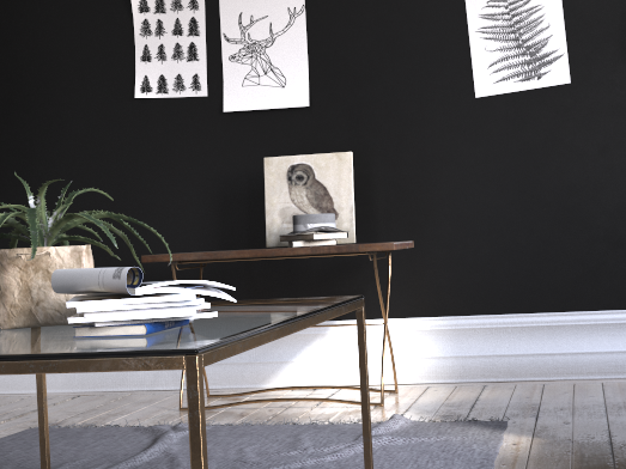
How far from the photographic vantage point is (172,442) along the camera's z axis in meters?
3.99

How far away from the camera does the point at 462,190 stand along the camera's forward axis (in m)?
5.23

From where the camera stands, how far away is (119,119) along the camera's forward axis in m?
5.67

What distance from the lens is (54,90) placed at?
576 centimetres

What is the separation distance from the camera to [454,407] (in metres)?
4.48

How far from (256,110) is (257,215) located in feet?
1.78

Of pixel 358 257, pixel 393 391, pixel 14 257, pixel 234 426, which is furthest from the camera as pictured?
pixel 358 257

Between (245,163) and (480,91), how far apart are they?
4.12ft

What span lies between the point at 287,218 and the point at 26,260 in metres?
2.81

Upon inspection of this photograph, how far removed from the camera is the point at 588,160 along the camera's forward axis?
16.7 ft

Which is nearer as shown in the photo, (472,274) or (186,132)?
(472,274)

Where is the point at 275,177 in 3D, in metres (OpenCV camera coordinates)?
(-0.18, -0.28, 5.16)

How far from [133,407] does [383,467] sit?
198cm

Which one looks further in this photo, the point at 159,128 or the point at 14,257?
the point at 159,128

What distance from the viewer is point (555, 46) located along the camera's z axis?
511 centimetres

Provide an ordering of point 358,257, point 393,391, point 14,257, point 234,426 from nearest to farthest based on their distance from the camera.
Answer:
point 14,257 < point 234,426 < point 393,391 < point 358,257

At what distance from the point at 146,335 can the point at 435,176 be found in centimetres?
327

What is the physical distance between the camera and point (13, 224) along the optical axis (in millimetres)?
2573

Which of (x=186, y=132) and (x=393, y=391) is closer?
(x=393, y=391)

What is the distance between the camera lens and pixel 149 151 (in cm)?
564

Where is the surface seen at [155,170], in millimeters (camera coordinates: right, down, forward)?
(-827, -336, 5629)

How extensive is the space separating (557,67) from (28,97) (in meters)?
2.81

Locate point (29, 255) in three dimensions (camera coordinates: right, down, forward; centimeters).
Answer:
(-67, 5, 256)
